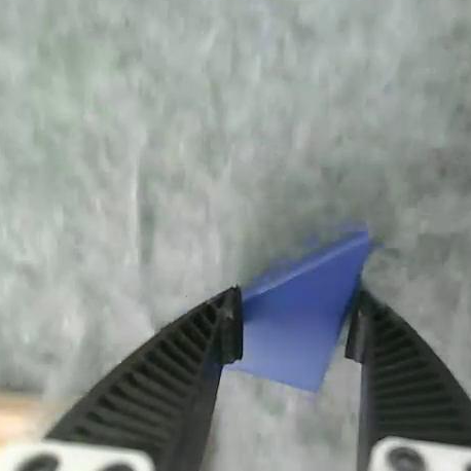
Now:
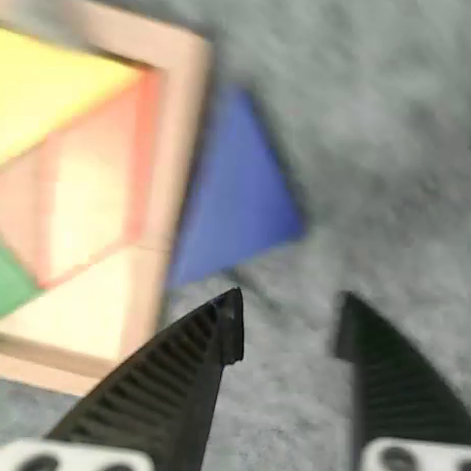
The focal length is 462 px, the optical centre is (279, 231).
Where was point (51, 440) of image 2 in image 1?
on the gripper
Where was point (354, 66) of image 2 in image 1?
[333, 426]
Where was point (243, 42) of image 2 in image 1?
[224, 417]
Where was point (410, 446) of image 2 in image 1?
on the gripper
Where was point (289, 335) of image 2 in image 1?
out of view
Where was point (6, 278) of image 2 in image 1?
out of view
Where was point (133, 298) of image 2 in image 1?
out of view
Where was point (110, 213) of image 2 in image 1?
out of view
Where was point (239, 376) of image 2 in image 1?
out of view
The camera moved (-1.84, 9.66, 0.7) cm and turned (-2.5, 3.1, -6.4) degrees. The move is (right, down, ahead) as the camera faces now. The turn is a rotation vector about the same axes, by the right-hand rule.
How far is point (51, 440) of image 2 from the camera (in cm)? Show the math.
In image 1: it moves with the camera, so can't triangulate
Depth by eye ≈ 7.5 cm
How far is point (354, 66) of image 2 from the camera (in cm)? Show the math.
In image 1: (333, 426)
Lens distortion: small
Without the rotation = (333, 426) rotated by (2.5, -3.1, 6.4) degrees = (287, 405)
Shift in y = 405 - 66 = 339 px
Pixels from centre = 405 - 231 = 174 px
Depth = (focal length * move down - pixels from centre * move ahead) / shift = (462 * 9.66 - 174 * 0.7) / 339 = (4462.92 - 121.8) / 339 = 4341.12 / 339 = 12.8 cm
